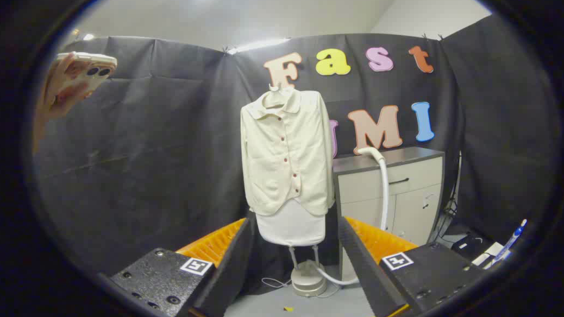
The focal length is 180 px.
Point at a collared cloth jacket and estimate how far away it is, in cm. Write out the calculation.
Pixel: (286, 131)
Edges: (242, 153), (332, 149)
Span in pixels = √((332 − 242)² + (153 − 149)²) = 90 px
Actual span ≈ 42.4 cm
Depth = focal length × actual span ÷ span in pixels = 180 × 42.4 ÷ 90 = 84.8 cm
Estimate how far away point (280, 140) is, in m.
0.79
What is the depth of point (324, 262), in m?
1.08
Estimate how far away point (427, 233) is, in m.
0.67
